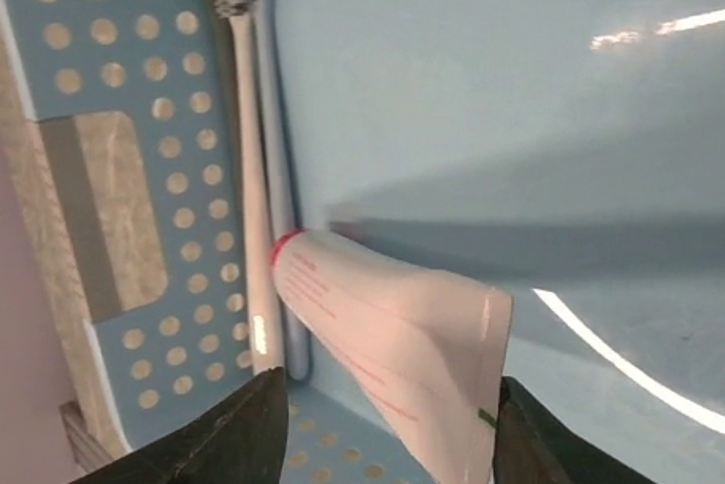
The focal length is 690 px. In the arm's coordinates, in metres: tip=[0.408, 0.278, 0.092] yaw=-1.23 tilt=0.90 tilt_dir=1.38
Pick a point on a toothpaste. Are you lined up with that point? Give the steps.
Toothpaste: at (411, 322)
Where the gripper would land if lowered straight down: (457, 350)
Gap right in the picture ≈ -0.020 m
Gap up in the picture ≈ -0.002 m
Picture right, in the arm's axes = (cos(yaw), sin(yaw)) = (cos(-1.23), sin(-1.23)) = (0.334, -0.942)
Picture up, in the arm's axes = (-sin(yaw), cos(yaw)) = (0.942, 0.334)
Move = gap right × picture right + gap up × picture up = -0.020 × (0.334, -0.942) + (-0.002) × (0.942, 0.334) = (-0.009, 0.018) m
Goal = tip + move = (0.408, 0.278) + (-0.009, 0.018) = (0.399, 0.296) m
Length of the move = √((-0.009)² + 0.018²) = 0.02012 m
Lined up (within 0.02 m)? 0.02012 ≥ 0.02, so no
